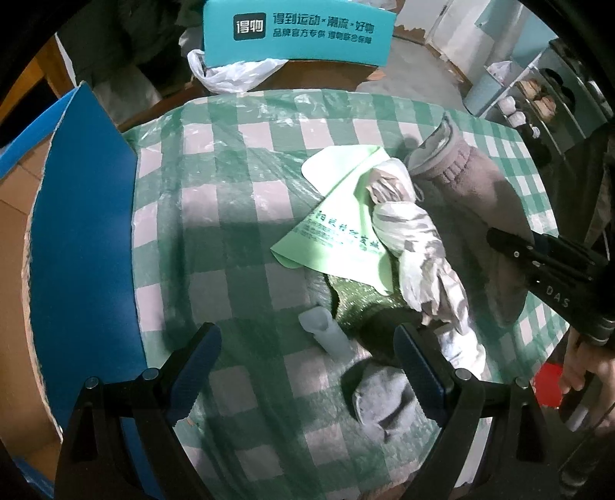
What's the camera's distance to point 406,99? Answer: About 22.0 cm
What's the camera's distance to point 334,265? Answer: About 17.0 cm
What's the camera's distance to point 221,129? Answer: About 18.0 cm
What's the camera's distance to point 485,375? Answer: About 17.5 cm
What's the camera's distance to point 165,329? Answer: About 14.5 cm
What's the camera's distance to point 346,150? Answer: About 20.3 cm
